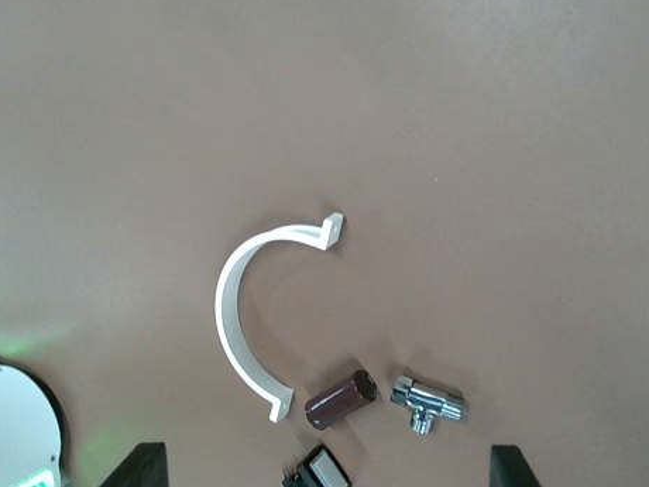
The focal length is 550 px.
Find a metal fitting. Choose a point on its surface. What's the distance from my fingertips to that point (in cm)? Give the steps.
Where the fingertips would meet: at (328, 475), depth ≈ 16.4 cm
Metal fitting: at (432, 403), depth ≈ 44.0 cm
Ahead = object depth − fingertip depth = 44.0 − 16.4 = 27.6 cm
Right of the fingertips ≈ 6.6 cm
Down from the fingertips ≈ 4.6 cm
Distance = √(ahead² + right² + down²) = √(27.6² + 6.6² + 4.6²) = 28.7 cm
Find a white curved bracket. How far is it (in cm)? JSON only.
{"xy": [322, 237], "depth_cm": 43.6}
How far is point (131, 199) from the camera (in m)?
0.531
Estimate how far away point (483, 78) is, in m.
0.389
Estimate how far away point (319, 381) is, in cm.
49.6
